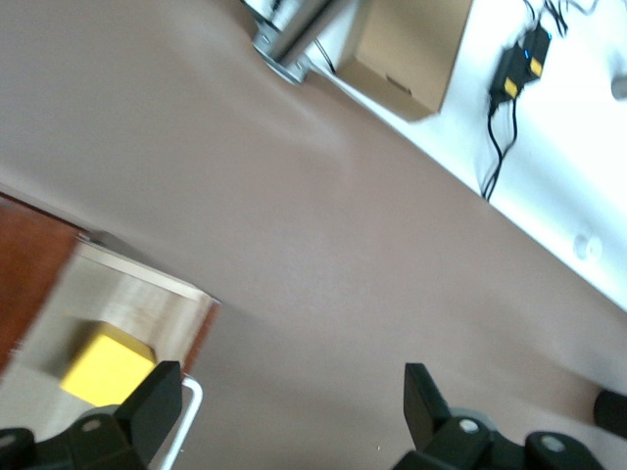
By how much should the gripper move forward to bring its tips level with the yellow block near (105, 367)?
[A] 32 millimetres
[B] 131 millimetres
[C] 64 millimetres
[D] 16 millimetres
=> B
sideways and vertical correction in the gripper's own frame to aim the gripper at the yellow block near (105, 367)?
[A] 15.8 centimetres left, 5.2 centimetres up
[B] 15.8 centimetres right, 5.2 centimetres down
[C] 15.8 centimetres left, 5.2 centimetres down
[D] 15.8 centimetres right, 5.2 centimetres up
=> C
